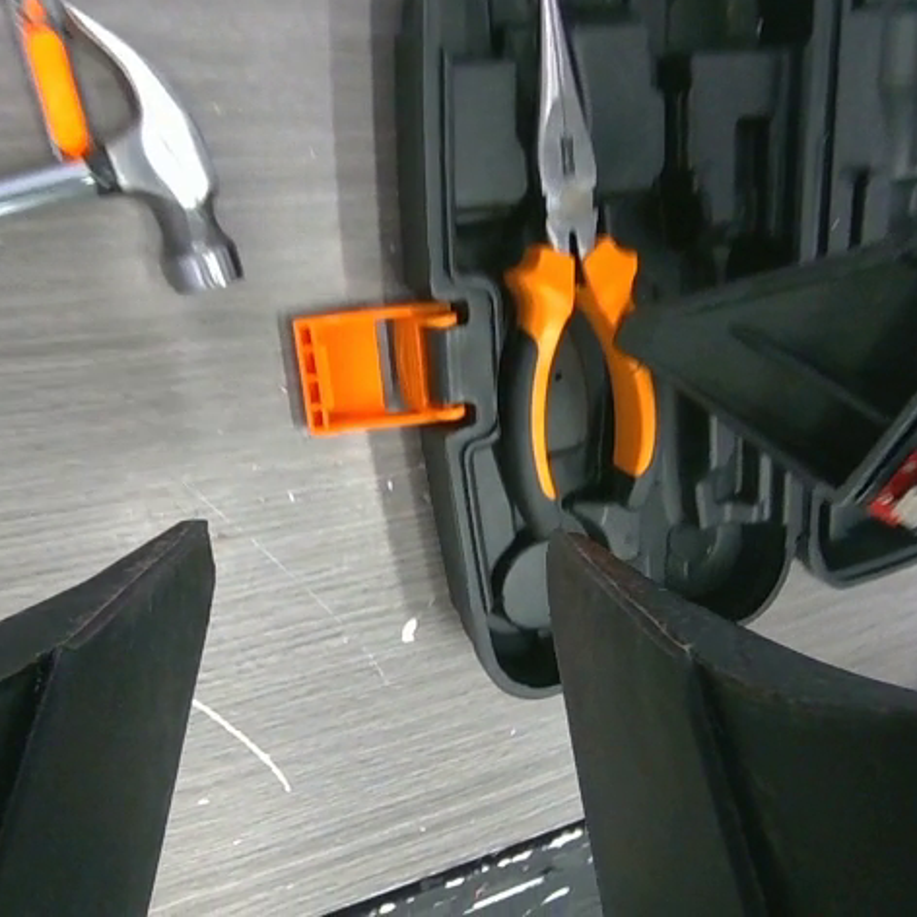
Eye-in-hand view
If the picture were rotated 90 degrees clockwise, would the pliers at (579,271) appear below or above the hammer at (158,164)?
below
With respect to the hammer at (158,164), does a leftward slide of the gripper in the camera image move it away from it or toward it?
toward it
